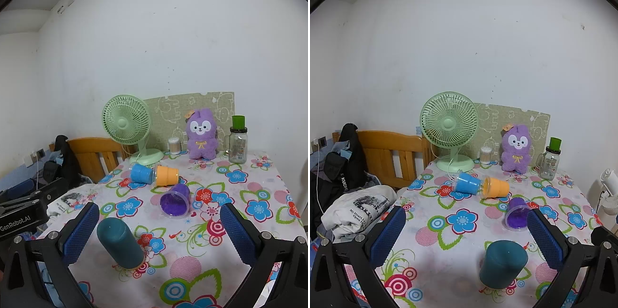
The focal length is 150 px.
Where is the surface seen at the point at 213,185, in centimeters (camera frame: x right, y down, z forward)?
(18.9, 9.9, 42.9)

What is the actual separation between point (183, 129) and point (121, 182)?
389mm

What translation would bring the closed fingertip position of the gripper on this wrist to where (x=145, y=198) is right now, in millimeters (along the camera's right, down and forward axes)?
(-31, 94, 309)

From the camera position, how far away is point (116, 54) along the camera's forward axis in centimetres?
66.2

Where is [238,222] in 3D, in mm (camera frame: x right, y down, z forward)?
(54, 43, 74)

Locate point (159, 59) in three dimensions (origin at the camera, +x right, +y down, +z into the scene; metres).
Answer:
(0.022, -0.461, 0.605)

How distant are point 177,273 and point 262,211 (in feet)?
0.839

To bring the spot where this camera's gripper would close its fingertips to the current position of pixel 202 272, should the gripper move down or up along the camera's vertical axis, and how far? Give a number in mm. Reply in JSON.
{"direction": "down", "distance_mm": 168}

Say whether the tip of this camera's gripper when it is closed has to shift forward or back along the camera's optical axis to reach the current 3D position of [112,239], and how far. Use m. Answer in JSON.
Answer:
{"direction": "forward", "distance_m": 0.058}

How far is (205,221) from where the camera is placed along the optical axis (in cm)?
30.6

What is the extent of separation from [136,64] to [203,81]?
0.351 m

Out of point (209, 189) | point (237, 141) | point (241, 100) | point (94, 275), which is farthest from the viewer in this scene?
point (241, 100)

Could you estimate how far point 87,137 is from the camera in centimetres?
94.2

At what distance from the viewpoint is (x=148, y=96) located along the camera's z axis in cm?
70.4

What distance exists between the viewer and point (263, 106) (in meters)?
0.501

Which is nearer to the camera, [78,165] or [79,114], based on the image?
[79,114]

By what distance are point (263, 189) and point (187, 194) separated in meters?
0.254

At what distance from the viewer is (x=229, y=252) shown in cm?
20.9

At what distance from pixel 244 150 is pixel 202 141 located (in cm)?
18.1

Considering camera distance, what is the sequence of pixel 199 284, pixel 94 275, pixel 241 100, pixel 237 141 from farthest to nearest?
pixel 241 100 > pixel 237 141 > pixel 94 275 > pixel 199 284

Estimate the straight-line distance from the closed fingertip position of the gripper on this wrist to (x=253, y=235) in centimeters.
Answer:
8.5

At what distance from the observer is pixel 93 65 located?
0.736 meters

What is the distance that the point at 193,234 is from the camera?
277 millimetres

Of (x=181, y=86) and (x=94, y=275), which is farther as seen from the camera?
(x=181, y=86)

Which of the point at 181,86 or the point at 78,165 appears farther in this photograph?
the point at 78,165

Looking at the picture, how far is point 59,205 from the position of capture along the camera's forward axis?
1.821 feet

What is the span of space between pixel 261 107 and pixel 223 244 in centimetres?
59.9
